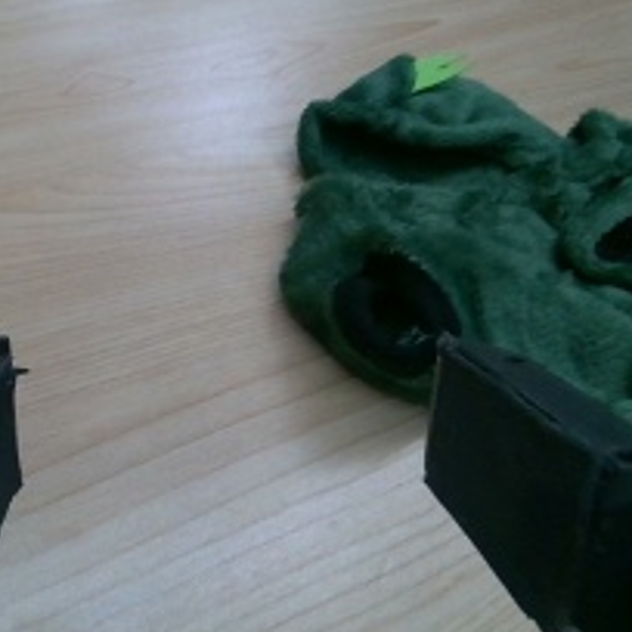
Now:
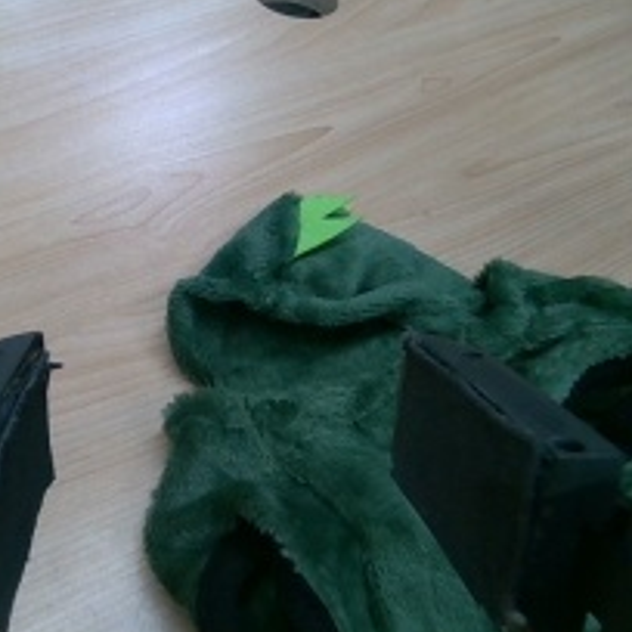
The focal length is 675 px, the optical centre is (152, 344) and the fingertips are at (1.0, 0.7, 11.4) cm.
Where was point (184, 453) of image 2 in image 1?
[315, 220]
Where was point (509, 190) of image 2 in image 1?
[602, 82]
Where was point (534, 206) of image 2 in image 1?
[625, 95]
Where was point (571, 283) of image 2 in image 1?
out of view
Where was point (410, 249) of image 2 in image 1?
[512, 104]
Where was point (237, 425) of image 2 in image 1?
[361, 203]
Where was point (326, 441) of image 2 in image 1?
[436, 224]
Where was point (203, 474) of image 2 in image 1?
[332, 234]
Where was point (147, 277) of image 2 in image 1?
[277, 112]
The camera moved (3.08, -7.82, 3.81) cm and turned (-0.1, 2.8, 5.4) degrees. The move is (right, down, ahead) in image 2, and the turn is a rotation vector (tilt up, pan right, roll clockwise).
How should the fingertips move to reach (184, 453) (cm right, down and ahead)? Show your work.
In image 1: (315, 220)
Lens distortion: small
Without the rotation = (315, 220) rotated by (0.1, -2.8, -5.4) degrees = (268, 207)
Parallax in y = 207 − 453 = -246 px
Pixels from centre = 207 − 344 = -137 px
Depth = (focal length × move down − pixels from centre × move ahead) ÷ parallax = (675 × (-7.82) − (-137) × 3.81) ÷ (-246) = (-5278.5 − (-521.97)) ÷ (-246) = -4756.53 ÷ (-246) = 19.3 cm
Right of the camera = (x − centre x) × depth ÷ focal length = (184 − 152) × 19.3 ÷ 675 = 0.9 cm
Down from the camera = (y − centre y) × depth ÷ focal length = (453 − 344) × 19.3 ÷ 675 = 3.1 cm
From the fingertips = (right, down, depth) − fingertips = (0.9, 3.1, 19.3) − (1.0, 0.7, 11.4) = (-0.1, 2.4, 7.9) cm
Between the fingers? no
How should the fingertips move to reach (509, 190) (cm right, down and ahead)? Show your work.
In image 1: (602, 82)
Lens distortion: small
Without the rotation = (602, 82) rotated by (0.1, -2.8, -5.4) degrees = (531, 50)
Parallax in y = 50 − 190 = -140 px
Pixels from centre = 50 − 344 = -294 px
Depth = (focal length × move down − pixels from centre × move ahead) ÷ parallax = (675 × (-7.82) − (-294) × 3.81) ÷ (-140) = (-5278.5 − (-1120.14)) ÷ (-140) = -4158.36 ÷ (-140) = 29.7 cm
Right of the camera ≈ 15.9 cm
Down from the camera ≈ -6.8 cm
From the fingertips = (right, down, depth) − fingertips = (15.9, -6.8, 29.7) − (1.0, 0.7, 11.4) = (14.9, -7.5, 18.3) cm
Between the fingers? no
